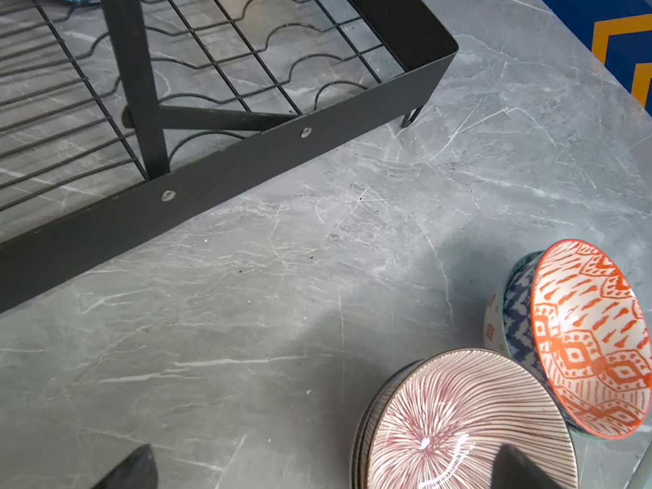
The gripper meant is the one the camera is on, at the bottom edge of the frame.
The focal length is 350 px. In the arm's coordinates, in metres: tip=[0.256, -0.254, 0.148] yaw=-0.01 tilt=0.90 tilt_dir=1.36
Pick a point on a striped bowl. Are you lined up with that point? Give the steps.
Striped bowl: pixel (461, 404)
Where the gripper would land if it went straight down: (268, 447)
Gap right in the image ≈ 0.107 m
Gap up in the image ≈ 0.021 m
Image right, in the arm's axes = (cos(yaw), sin(yaw)) = (cos(-0.01), sin(-0.01)) = (1.000, -0.010)
Image up, in the arm's axes = (-sin(yaw), cos(yaw)) = (0.010, 1.000)
Move = gap right × image right + gap up × image up = 0.107 × (1.000, -0.010) + 0.021 × (0.010, 1.000) = (0.107, 0.020) m
New position = tip + move = (0.256, -0.254) + (0.107, 0.020) = (0.363, -0.234) m
Length of the move = √(0.107² + 0.020²) = 0.109 m
Lined up (within 0.02 m)? 0.109 ≥ 0.02, so no
